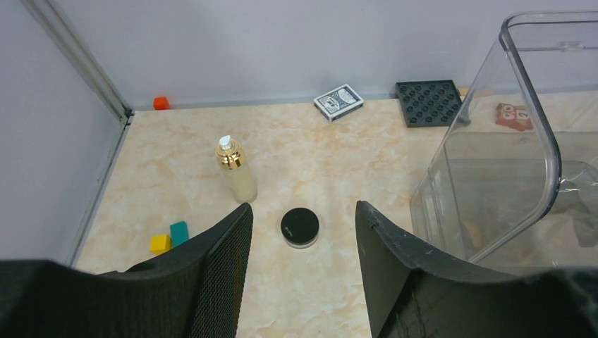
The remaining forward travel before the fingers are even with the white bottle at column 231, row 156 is 21.7 cm.
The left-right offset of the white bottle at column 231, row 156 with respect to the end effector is 10.5 cm left.
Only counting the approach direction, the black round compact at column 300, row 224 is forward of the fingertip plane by 16.7 cm.
